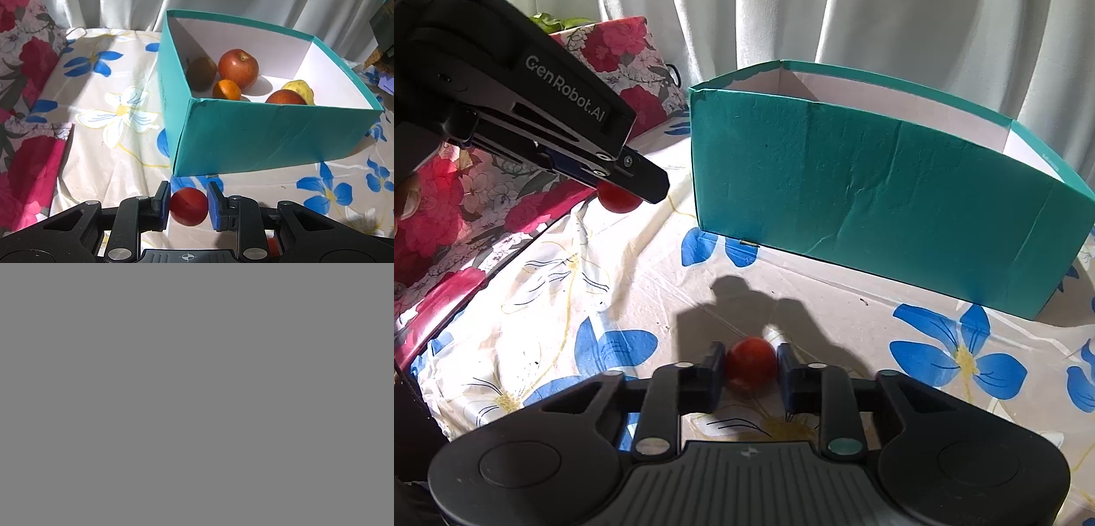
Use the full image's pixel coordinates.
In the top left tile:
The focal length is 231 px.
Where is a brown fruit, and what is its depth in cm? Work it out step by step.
Location: (201, 73)
Edge pixels: (194, 58), (208, 88)
Span in pixels = √((208 − 194)² + (88 − 58)²) = 33 px
Actual span ≈ 5.1 cm
Distance = focal length × actual span / span in pixels = 231 × 5.1 / 33 = 35.7 cm
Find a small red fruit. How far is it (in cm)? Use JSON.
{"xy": [189, 206], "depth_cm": 12.8}
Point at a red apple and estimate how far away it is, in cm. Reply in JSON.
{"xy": [238, 68], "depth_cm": 32.8}
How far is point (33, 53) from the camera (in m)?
0.28
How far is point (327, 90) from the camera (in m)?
0.35
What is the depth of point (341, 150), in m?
0.28
